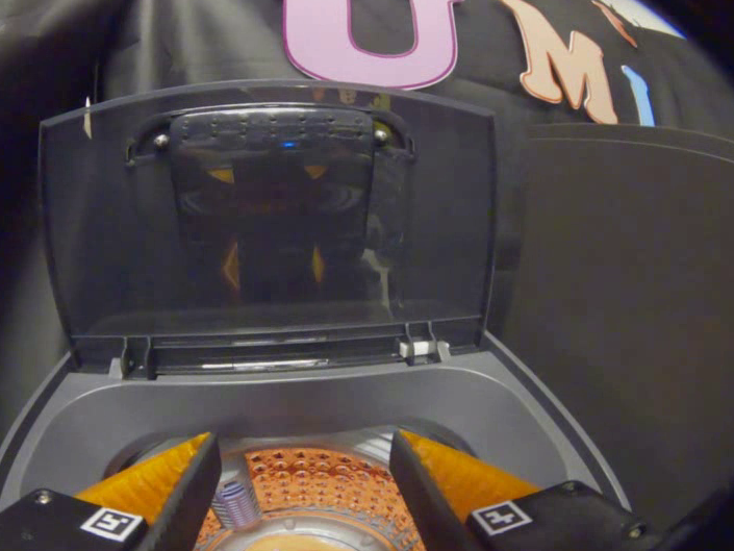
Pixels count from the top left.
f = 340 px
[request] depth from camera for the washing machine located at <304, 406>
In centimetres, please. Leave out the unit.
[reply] 24
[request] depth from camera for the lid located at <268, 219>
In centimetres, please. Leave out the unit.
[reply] 24
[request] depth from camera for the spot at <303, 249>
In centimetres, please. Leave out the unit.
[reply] 25
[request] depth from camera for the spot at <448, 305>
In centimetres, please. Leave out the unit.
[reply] 30
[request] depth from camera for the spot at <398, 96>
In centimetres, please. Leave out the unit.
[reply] 23
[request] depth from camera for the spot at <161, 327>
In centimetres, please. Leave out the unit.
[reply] 24
